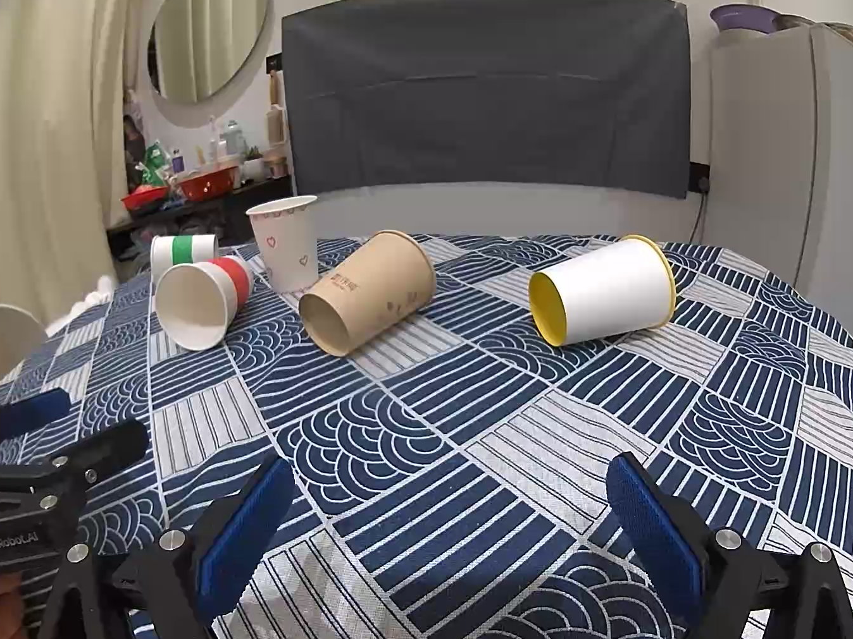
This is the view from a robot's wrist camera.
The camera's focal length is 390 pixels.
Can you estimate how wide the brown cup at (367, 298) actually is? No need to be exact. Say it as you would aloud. Fifty-six millimetres
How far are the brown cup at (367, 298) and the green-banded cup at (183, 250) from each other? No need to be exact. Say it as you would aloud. Three hundred thirty-nine millimetres
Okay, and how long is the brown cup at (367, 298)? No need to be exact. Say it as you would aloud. One hundred two millimetres
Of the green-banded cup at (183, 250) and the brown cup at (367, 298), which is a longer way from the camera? The green-banded cup
